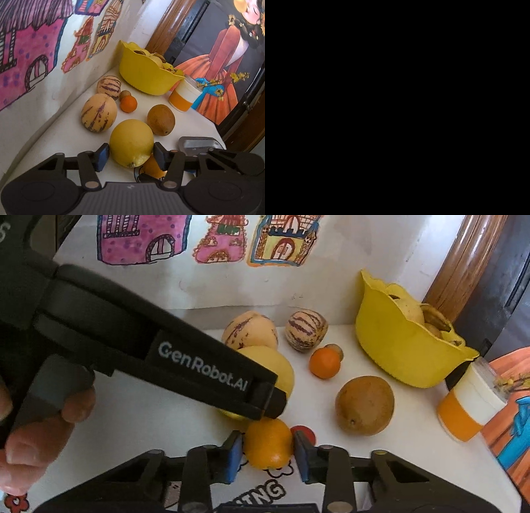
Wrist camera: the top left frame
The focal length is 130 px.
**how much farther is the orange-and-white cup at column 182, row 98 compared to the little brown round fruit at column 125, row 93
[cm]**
11.6 centimetres

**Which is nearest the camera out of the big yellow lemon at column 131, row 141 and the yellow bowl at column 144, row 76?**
The big yellow lemon

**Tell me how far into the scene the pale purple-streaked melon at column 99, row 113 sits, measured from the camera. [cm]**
16.0 centimetres

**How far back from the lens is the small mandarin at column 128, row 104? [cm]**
24.9 centimetres

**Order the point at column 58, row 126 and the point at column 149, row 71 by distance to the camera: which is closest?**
The point at column 58, row 126

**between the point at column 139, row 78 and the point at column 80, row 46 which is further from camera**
The point at column 139, row 78

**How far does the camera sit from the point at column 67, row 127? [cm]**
15.6 centimetres

